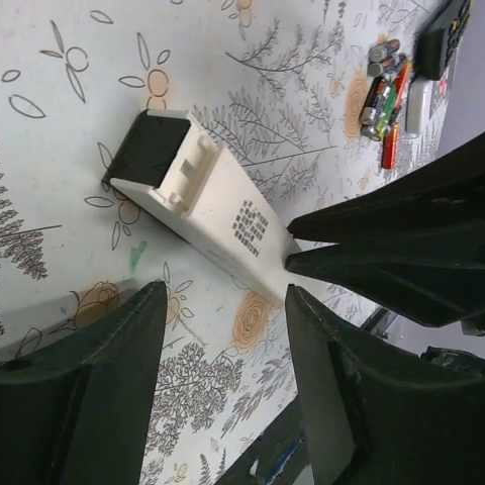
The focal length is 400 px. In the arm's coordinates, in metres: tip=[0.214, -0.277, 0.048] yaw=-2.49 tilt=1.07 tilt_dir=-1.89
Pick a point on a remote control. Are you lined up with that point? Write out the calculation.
Remote control: at (441, 37)
Where the gripper would land, going straight down: (167, 275)
Gap right in the image: about 0.323 m
Gap up in the image: about 0.121 m
Image right, in the arm's axes = (cos(yaw), sin(yaw)) = (cos(-2.49), sin(-2.49)) = (-0.795, -0.606)
Image up, in the arm's axes = (-sin(yaw), cos(yaw)) = (0.606, -0.795)
Move = gap right * image right + gap up * image up = 0.323 * (-0.795, -0.606) + 0.121 * (0.606, -0.795) = (-0.183, -0.292) m
Target = tip + move = (0.214, -0.277) + (-0.183, -0.292) = (0.031, -0.569) m
Length of the move = sqrt((-0.183)^2 + (-0.292)^2) = 0.345 m
Lined up (within 0.02 m)? 0.345 >= 0.02, so no
